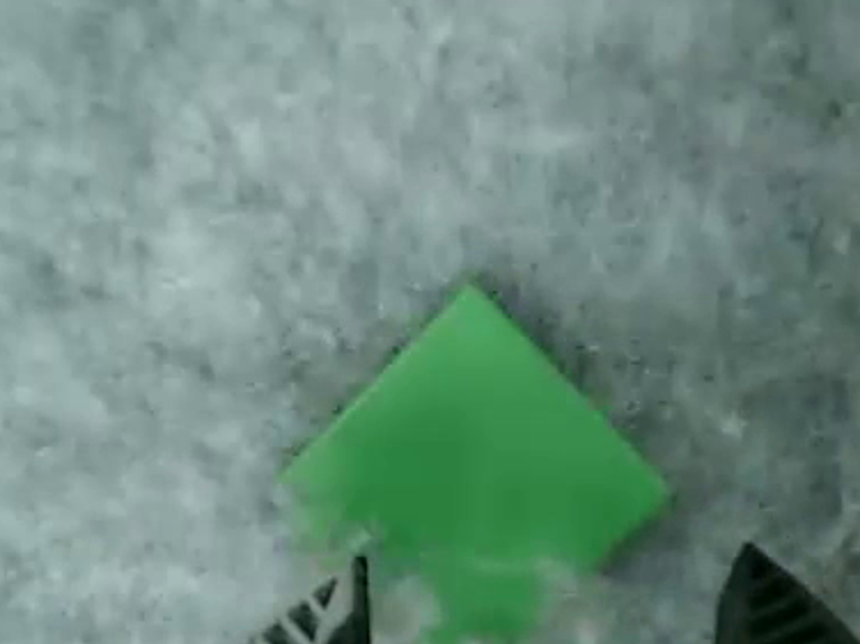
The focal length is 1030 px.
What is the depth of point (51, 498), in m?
0.14
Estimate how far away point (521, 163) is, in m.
0.13
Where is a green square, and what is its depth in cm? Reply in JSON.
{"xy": [475, 473], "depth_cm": 13.1}
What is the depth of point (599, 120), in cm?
13.1
